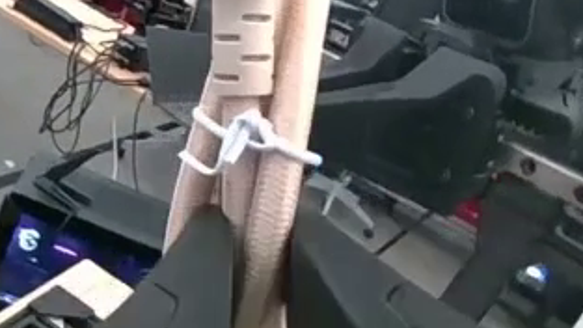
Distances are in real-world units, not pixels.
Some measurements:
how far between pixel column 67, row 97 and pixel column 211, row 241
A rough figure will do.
approx. 2156 mm

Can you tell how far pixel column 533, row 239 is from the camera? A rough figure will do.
approx. 232 mm

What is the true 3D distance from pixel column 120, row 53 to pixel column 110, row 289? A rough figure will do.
approx. 1383 mm

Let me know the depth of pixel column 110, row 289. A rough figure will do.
approx. 796 mm

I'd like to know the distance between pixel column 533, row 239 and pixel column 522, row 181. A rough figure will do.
approx. 21 mm

